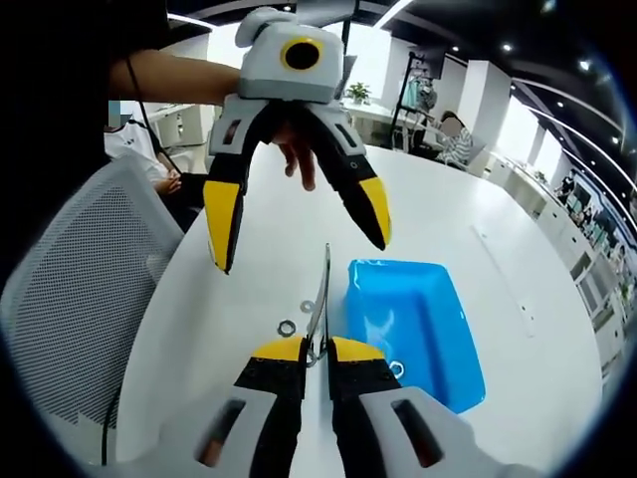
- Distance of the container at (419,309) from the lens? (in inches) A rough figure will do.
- 9 in.
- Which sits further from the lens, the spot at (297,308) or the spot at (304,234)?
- The spot at (304,234).
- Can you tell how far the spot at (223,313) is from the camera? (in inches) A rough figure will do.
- 8 in.
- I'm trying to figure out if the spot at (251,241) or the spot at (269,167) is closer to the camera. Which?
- The spot at (251,241).
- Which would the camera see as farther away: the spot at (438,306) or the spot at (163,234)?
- The spot at (163,234).
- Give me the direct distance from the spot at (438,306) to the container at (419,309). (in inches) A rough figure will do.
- 1 in.
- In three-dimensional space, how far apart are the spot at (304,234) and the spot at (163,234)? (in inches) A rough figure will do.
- 9 in.
